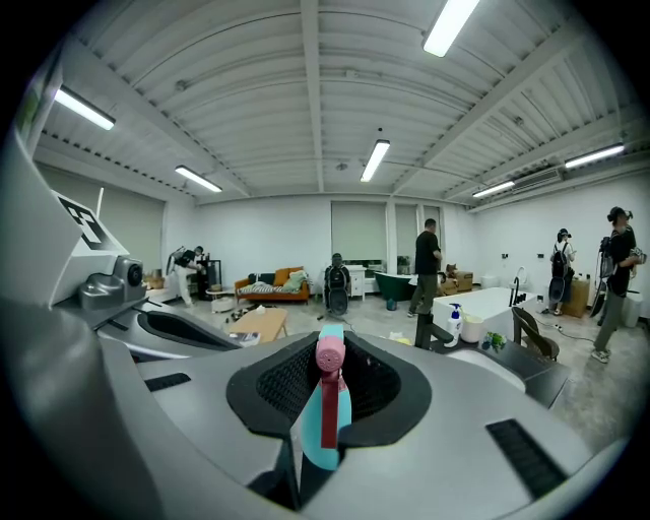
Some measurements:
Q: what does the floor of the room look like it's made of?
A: Bare, polished concrete
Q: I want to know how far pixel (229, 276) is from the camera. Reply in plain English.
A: In this image, the depth of pixel (229, 276) is roughly 3.68 meters.
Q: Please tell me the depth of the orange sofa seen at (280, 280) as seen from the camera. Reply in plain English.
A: From the viewpoint of this photo, the orange sofa seen at (280, 280) is 3.53 meters away.
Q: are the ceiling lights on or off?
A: The ceiling lights are on.
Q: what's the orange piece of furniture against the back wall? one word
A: Sofa
